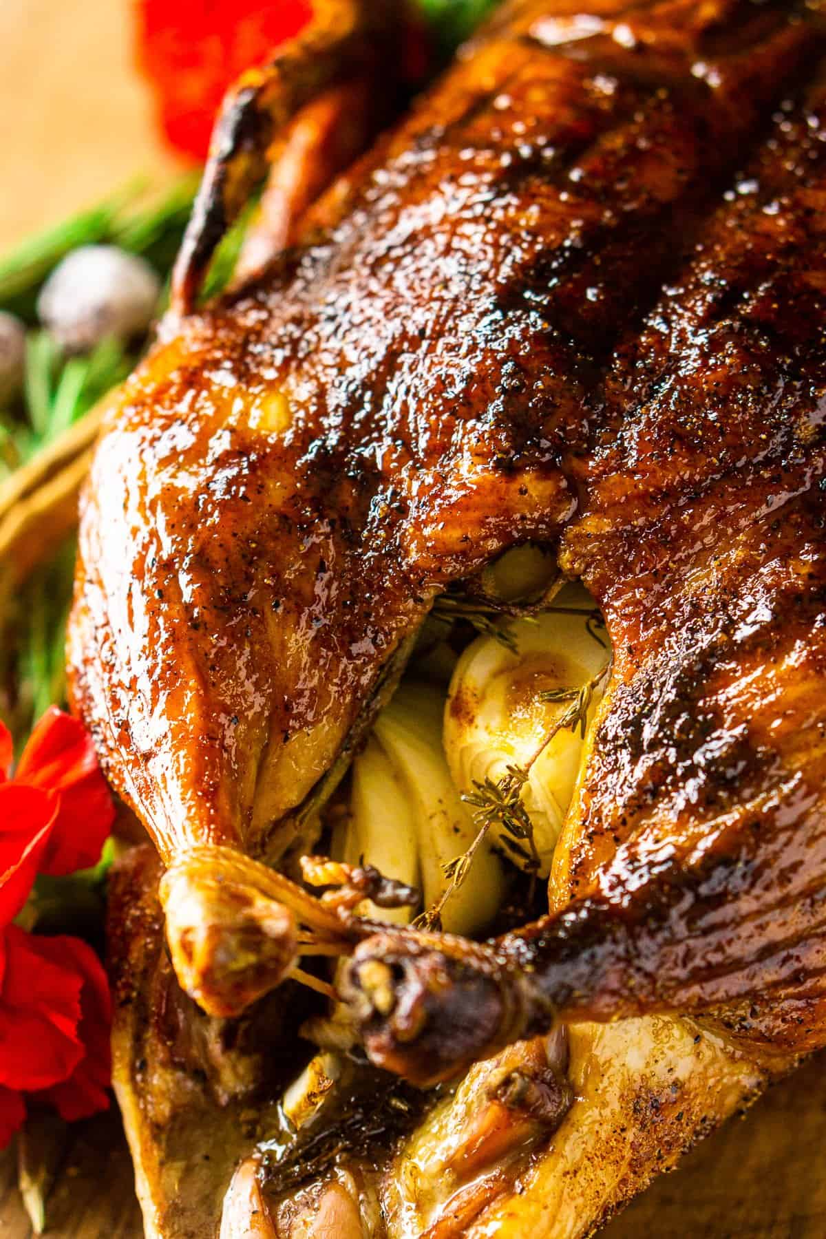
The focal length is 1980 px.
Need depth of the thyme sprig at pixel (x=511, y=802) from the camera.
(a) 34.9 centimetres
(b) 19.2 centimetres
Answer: (a)
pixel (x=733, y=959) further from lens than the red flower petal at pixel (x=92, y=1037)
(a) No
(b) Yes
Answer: (a)
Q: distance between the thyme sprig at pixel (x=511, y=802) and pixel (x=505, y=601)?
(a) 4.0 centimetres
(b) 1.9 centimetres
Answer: (a)
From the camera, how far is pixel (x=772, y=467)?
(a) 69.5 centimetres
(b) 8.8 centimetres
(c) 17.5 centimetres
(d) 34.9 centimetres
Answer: (d)
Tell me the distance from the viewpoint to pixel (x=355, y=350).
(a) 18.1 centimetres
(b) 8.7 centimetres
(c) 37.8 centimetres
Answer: (c)
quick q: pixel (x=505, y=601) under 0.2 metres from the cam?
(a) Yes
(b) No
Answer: (b)
